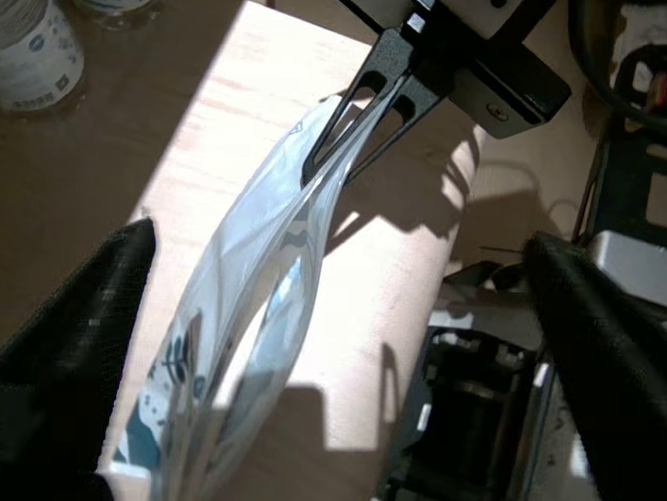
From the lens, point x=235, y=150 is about 34.2 cm away.
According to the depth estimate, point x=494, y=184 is 116.3 cm from the camera.
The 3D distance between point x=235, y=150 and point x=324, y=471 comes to 21.3 cm.
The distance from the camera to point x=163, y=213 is 32.3 cm.
